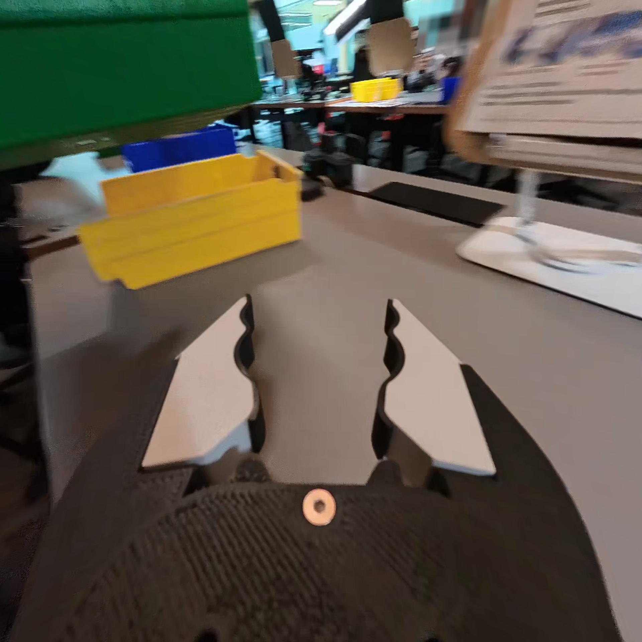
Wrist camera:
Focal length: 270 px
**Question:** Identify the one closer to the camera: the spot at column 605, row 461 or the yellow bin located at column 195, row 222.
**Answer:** spot at column 605, row 461

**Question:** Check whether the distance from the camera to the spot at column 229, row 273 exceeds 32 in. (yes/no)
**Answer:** No.

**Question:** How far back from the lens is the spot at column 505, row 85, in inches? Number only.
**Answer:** 10.4

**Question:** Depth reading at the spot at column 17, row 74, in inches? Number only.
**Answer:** 6.1

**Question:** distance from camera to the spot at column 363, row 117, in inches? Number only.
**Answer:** 74.1

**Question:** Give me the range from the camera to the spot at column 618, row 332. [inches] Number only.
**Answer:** 10.3

